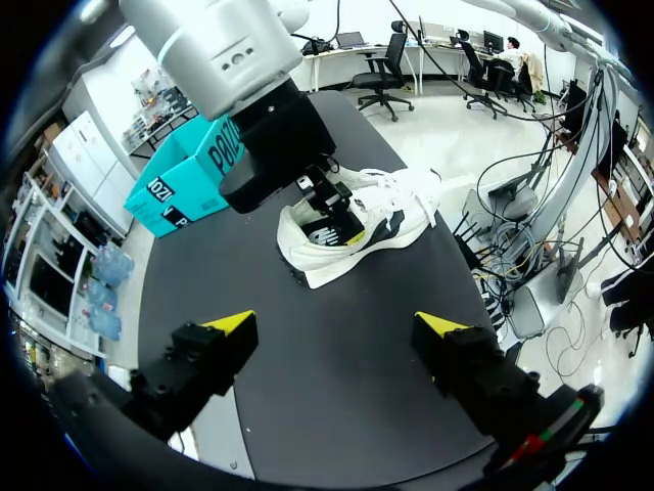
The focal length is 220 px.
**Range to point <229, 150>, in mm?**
499 mm

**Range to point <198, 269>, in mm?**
383 mm

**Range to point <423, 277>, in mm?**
294 mm

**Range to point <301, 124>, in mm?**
152 mm

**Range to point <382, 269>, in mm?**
315 mm

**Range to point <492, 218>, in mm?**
801 mm

